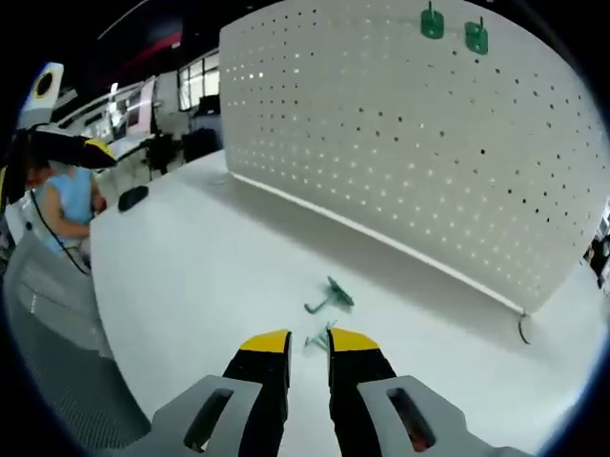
Compared with the pegboard seen at column 400, row 163, is the spot at pixel column 166, row 365 closer to the camera? (Y/N) Y
the depth at the spot at pixel column 194, row 129? (Unit: cm) 224.4 cm
Range to the spot at pixel column 339, row 248? (Unit: cm) 27.9 cm
In this image, is the spot at pixel column 391, row 322 over 30 cm away from the camera? (Y/N) N
